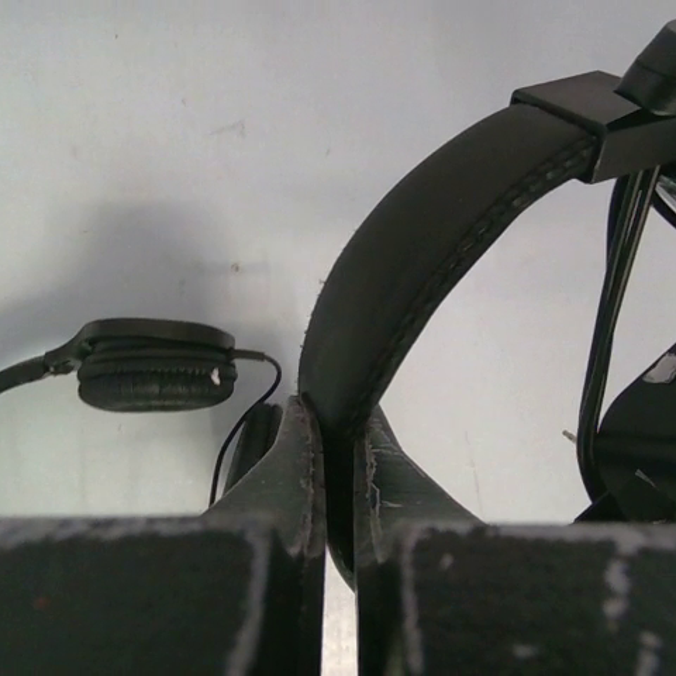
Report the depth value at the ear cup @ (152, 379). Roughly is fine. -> Roughly 10 inches
